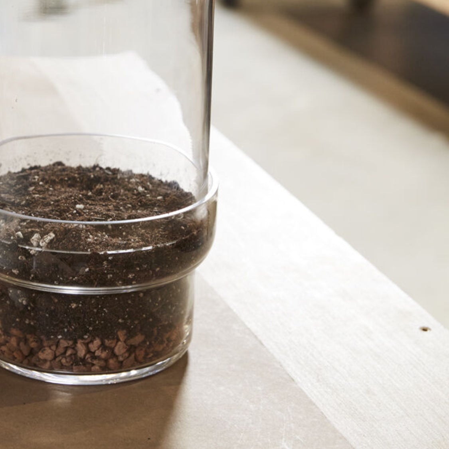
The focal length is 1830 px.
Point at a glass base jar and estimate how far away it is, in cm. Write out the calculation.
Position in the image: (83, 261)
Endpoints: (40, 139), (127, 379)
Span in the image = √((127 − 40)² + (379 − 139)²) = 255 px
True span ≈ 11.6 cm
Depth = focal length × true span / span in the image = 1830 × 11.6 / 255 = 83.2 cm
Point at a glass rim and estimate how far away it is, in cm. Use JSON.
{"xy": [52, 219], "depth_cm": 82.8}
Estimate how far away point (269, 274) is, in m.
0.921
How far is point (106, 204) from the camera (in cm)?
84.5
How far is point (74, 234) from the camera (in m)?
0.823
